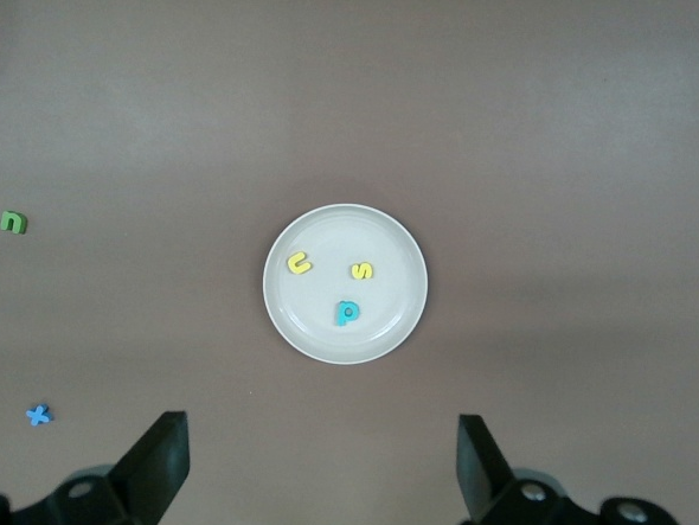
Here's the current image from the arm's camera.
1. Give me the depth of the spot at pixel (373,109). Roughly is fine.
approx. 54 cm
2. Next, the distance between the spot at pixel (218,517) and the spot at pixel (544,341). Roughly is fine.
approx. 50 cm
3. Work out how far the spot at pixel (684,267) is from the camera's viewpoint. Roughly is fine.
approx. 57 cm
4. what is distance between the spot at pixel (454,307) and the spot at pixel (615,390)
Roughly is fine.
approx. 24 cm
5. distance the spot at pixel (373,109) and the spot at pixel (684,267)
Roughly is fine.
approx. 44 cm
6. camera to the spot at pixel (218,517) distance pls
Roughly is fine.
approx. 63 cm
